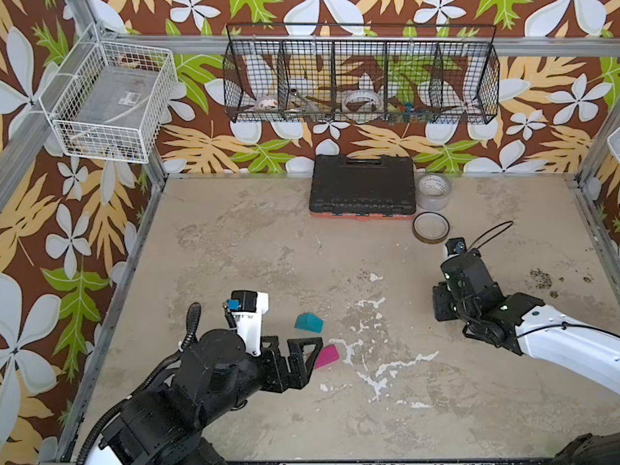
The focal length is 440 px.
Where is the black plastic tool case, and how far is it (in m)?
(340, 186), 1.155 m
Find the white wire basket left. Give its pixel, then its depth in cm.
(109, 101), 87.1 cm
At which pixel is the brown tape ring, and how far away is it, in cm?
(428, 227), 110.6 cm
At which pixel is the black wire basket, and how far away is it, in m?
(284, 74), 0.988 m
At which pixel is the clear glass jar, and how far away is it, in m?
(432, 190), 1.187 m
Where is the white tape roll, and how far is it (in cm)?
(359, 101), 100.7 cm
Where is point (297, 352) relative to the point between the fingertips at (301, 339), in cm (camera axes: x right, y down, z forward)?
0.6, -0.8, -9.8
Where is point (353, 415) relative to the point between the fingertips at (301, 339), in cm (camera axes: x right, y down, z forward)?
8.5, 17.6, 12.4
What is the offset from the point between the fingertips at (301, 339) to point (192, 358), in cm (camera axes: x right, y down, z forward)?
-9.9, -3.5, -21.3
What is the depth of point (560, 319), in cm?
58.9
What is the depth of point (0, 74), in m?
0.693
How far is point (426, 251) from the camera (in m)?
1.077
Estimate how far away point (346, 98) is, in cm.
99.0
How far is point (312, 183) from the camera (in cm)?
115.7
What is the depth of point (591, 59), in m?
0.994
